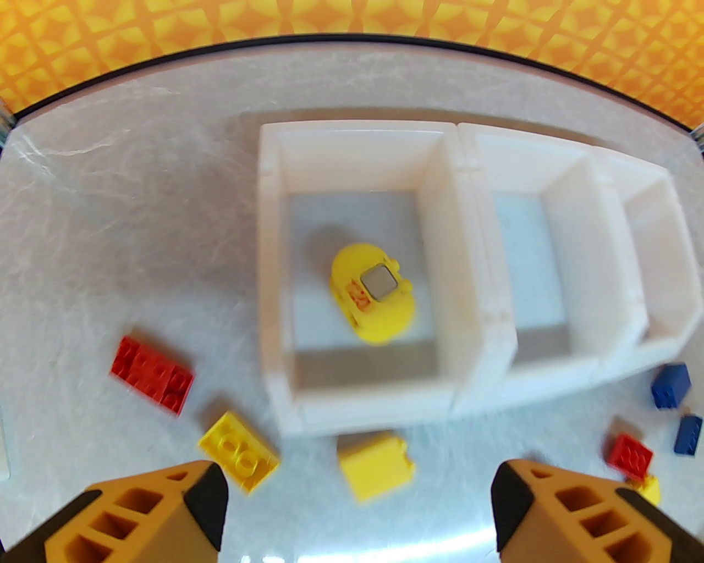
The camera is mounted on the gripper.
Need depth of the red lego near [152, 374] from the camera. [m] around 0.221 meters
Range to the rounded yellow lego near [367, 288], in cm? around 22.8 centimeters
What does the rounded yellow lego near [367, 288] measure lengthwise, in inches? around 2.5 inches
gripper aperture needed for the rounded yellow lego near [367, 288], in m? around 0.042 meters
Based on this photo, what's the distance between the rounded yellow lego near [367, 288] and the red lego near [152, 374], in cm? around 15.6 centimeters
